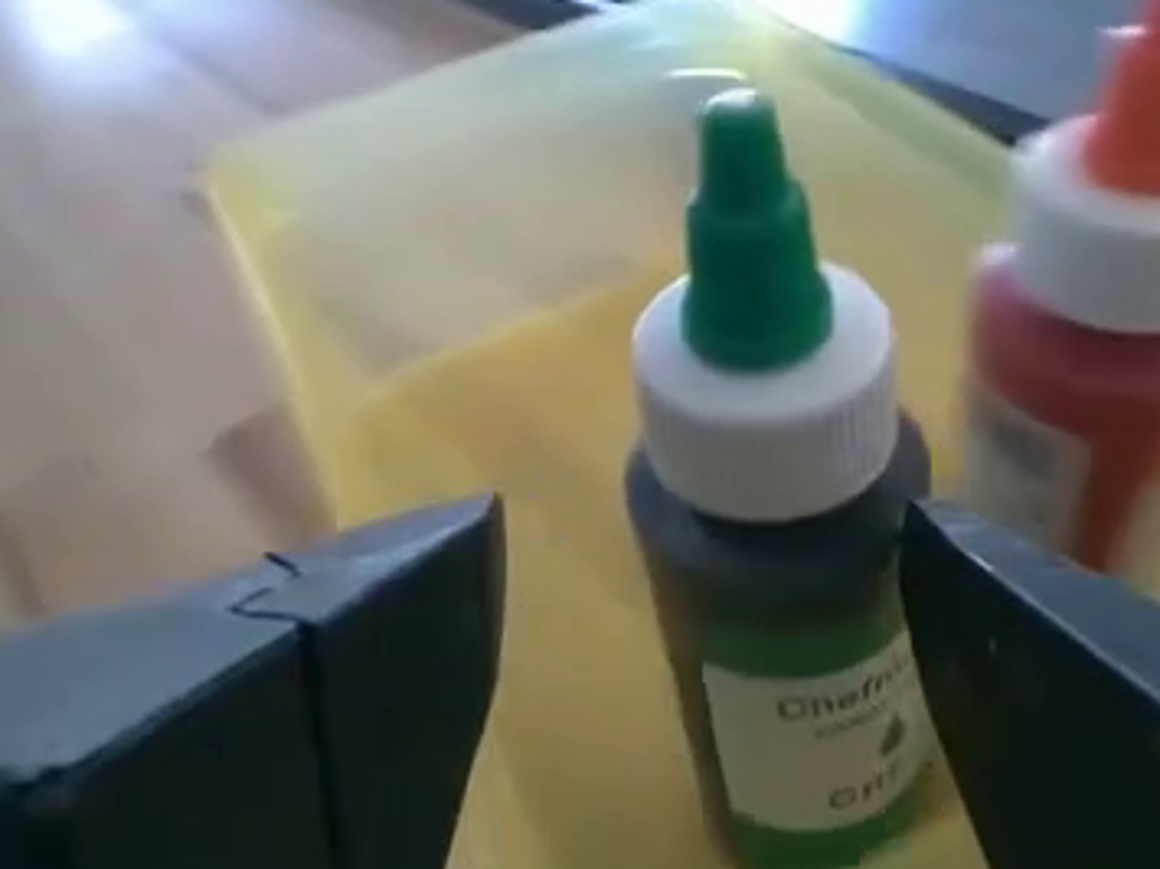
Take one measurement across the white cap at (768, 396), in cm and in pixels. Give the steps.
Actual span ≈ 2.5 cm
Edge pixels: (640, 408), (894, 385)
Apparent span = sqrt((894 - 640)^2 + (408 - 385)^2) = 255 px
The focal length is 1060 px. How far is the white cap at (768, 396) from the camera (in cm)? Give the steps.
Distance = focal length * actual span / apparent span = 1060 * 2.5 / 255 = 10.4 cm
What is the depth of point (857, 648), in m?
0.12
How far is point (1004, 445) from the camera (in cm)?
14.4
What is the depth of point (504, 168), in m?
0.25
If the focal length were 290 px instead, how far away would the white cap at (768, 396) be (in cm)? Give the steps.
Distance = focal length * actual span / apparent span = 290 * 2.5 / 255 = 2.8 cm
